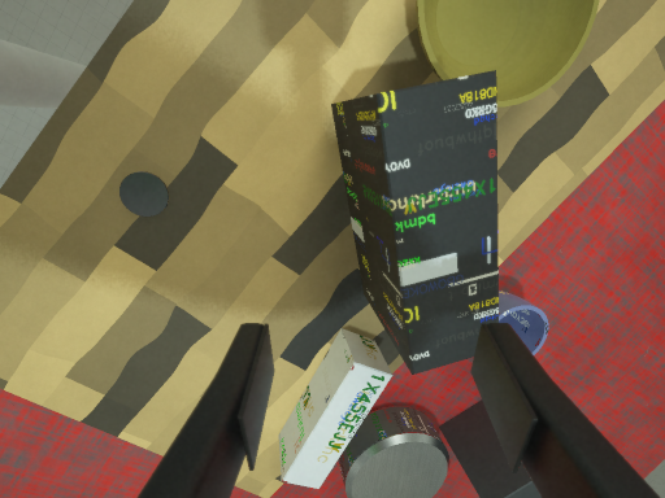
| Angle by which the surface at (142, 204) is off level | 0° |
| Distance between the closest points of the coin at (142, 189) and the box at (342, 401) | 13.9cm |
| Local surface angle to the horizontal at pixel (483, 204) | 0° |
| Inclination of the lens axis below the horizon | 67° |
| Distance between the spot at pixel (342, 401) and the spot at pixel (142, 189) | 17.4cm |
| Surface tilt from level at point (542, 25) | 48° |
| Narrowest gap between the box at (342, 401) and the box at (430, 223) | 3.0cm |
